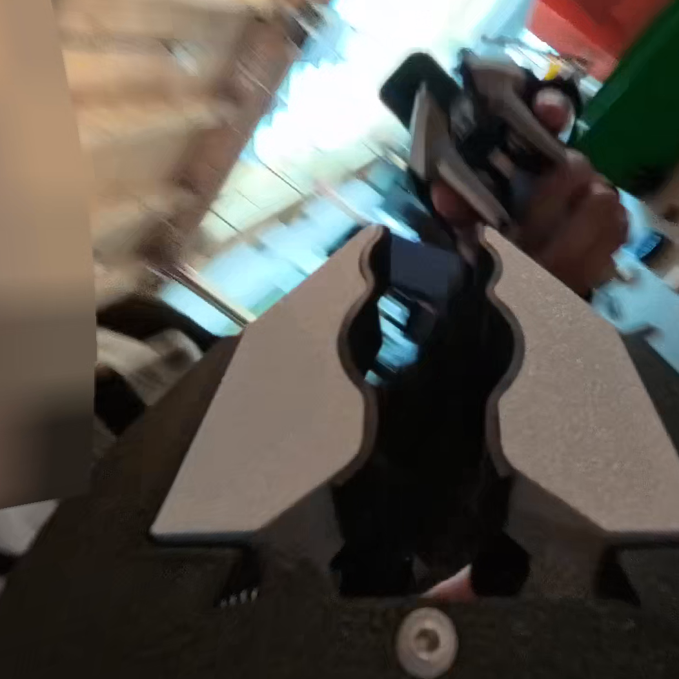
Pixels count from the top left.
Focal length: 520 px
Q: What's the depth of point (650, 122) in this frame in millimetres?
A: ~452 millimetres
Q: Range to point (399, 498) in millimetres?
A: ~399 millimetres
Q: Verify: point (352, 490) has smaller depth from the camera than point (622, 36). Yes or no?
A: yes
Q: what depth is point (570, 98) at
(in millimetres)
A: ~226 millimetres
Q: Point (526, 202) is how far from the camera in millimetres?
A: ~251 millimetres
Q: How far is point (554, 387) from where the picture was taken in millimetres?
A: ~79 millimetres
